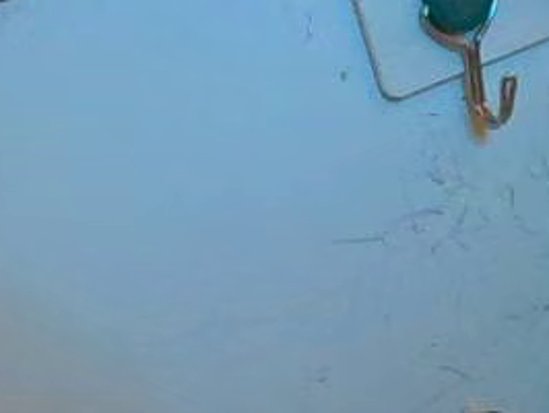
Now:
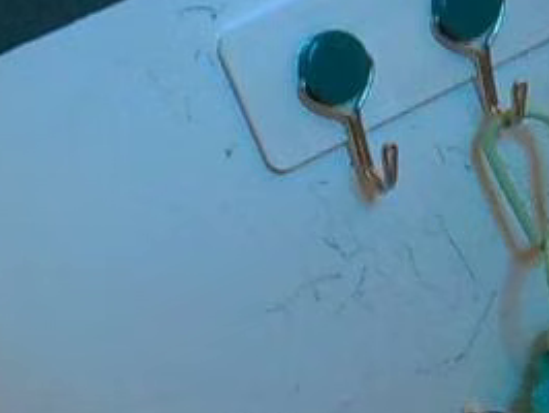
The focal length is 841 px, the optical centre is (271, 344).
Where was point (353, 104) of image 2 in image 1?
[474, 35]
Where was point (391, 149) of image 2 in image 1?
[510, 81]
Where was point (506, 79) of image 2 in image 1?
out of view
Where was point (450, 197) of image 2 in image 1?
out of view
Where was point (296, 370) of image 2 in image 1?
[388, 303]
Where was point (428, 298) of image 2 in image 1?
[525, 242]
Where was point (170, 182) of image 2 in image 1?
[284, 100]
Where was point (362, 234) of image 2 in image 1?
[467, 171]
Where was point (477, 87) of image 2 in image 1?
out of view
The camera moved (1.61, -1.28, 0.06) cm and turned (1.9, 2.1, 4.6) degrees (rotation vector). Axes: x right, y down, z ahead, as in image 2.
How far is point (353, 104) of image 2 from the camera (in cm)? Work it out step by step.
Same point in image 1: (474, 35)
Lens distortion: small
Without the rotation = (474, 35) rotated by (-1.9, -2.1, -4.6) degrees = (416, 55)
Disparity in x = 416 - 353 = 63 px
Pixels from centre = 416 - 271 = 145 px
Depth = (focal length * move right - pixels from centre * move ahead) / disparity = (841 * 1.61 - 145 * 0.06) / 63 = (1354.01 - 8.7) / 63 = 1345.31 / 63 = 21.4 cm
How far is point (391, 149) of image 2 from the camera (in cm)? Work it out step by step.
Same point in image 1: (510, 81)
Lens distortion: small
Without the rotation = (510, 81) rotated by (-1.9, -2.1, -4.6) degrees = (455, 97)
Disparity in x = 455 - 391 = 64 px
Pixels from centre = 455 - 271 = 184 px
Depth = (focal length * move right - pixels from centre * move ahead) / disparity = (841 * 1.61 - 184 * 0.06) / 64 = (1354.01 - 11.04) / 64 = 1342.97 / 64 = 21.0 cm
